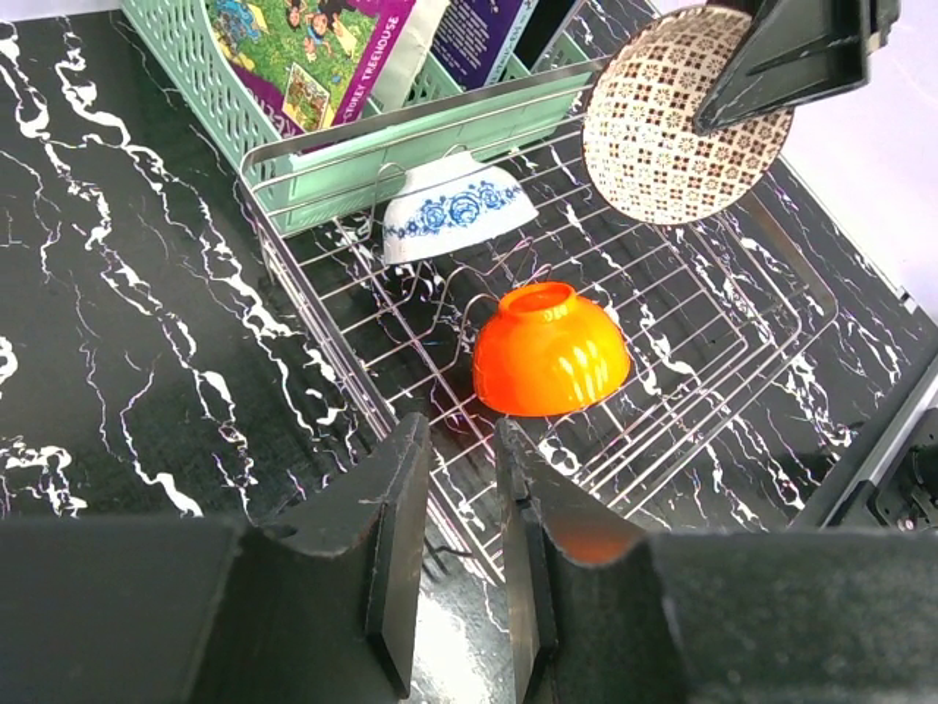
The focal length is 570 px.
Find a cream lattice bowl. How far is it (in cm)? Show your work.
Position in the image: (663, 175)
Edge pixels: (640, 30), (720, 210)
Span in pixels = sqrt((720 - 640)^2 + (210 - 30)^2) = 197 px
True span: about 11.2 cm
Depth = focal length * true span / span in pixels = 570 * 11.2 / 197 = 32.4 cm
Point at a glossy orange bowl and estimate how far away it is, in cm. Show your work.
Position in the image: (551, 358)
Edge pixels: (475, 349), (625, 349)
Span in pixels = 625 - 475 = 150 px
True span: about 10.1 cm
Depth = focal length * true span / span in pixels = 570 * 10.1 / 150 = 38.4 cm
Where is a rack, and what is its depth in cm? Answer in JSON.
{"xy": [714, 304], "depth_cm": 60.3}
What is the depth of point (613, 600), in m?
0.048
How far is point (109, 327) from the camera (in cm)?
37.9
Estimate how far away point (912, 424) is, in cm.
64.3
